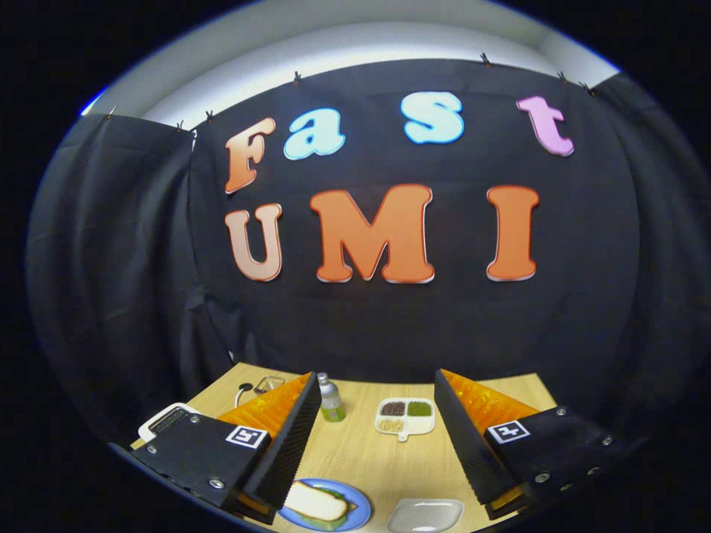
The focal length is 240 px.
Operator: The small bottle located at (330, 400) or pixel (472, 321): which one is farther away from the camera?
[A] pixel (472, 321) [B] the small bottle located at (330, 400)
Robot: A
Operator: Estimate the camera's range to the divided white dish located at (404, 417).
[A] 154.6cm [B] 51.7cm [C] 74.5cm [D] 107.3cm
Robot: B
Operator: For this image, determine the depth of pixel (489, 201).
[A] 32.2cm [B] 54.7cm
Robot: B
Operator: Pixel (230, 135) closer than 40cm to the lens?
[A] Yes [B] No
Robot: B
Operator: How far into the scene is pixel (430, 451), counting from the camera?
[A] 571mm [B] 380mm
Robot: B
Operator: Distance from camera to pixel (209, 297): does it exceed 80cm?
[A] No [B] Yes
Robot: B
